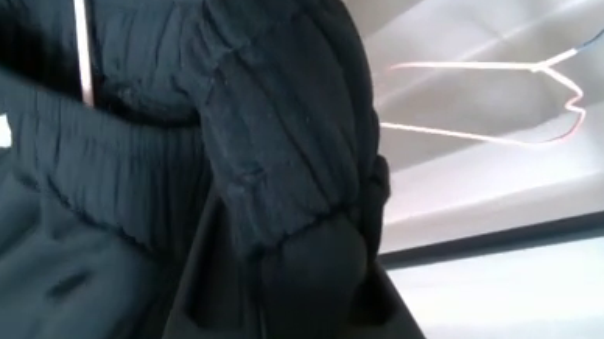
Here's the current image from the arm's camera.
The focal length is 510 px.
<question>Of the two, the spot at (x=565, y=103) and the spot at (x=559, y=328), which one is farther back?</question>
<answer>Out of the spot at (x=565, y=103) and the spot at (x=559, y=328), the one further from the camera is the spot at (x=559, y=328).</answer>
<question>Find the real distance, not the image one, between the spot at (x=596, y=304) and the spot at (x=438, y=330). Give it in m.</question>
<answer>The spot at (x=438, y=330) lies at a distance from the spot at (x=596, y=304) of about 0.29 m.</answer>
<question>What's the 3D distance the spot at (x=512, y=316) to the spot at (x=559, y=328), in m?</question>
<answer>Measured point to point, the spot at (x=512, y=316) and the spot at (x=559, y=328) are 0.07 m apart.</answer>
